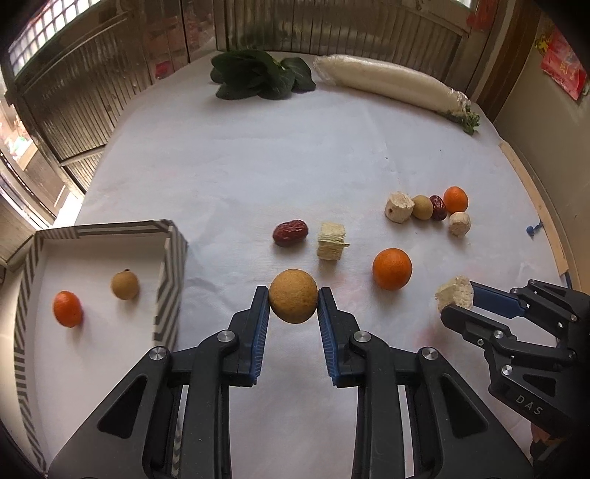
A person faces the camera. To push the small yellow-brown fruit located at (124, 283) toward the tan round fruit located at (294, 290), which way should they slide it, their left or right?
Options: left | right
left

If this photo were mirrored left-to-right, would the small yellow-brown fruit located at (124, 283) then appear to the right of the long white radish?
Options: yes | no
yes

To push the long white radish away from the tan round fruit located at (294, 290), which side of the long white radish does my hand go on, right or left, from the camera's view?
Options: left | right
left

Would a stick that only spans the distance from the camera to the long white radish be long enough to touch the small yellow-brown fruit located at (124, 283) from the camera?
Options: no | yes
yes

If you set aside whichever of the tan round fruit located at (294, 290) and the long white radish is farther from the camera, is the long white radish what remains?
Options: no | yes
no

